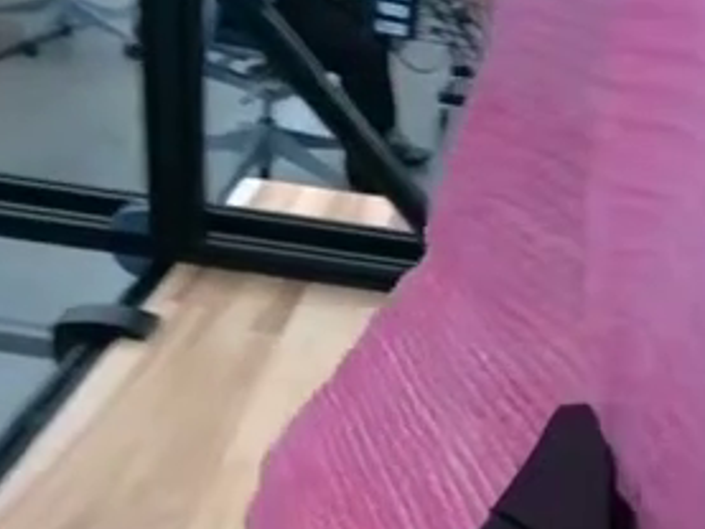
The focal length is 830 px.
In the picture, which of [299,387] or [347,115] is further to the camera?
[347,115]

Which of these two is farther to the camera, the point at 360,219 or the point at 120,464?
the point at 360,219

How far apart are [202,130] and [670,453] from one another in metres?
0.58

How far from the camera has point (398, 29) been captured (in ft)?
7.12

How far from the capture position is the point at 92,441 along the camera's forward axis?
0.47 metres

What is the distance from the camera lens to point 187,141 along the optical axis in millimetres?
624

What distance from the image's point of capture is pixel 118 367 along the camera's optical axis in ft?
1.74

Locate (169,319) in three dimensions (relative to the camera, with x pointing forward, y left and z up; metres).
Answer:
(0.587, 0.120, -0.038)

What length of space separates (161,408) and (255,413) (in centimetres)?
5.3

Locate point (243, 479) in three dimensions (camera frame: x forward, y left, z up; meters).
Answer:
(0.447, 0.056, -0.114)

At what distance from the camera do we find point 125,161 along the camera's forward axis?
2.93 metres

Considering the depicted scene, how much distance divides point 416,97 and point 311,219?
295.1 centimetres

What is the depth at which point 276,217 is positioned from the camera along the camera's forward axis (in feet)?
2.30

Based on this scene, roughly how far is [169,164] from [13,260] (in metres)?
1.81

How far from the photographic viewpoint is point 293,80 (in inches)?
23.25

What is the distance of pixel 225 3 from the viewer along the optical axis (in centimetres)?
58.0

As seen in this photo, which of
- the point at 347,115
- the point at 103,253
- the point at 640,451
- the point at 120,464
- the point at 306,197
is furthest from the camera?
the point at 306,197

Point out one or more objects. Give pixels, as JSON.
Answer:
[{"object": "strip", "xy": [635, 164]}]
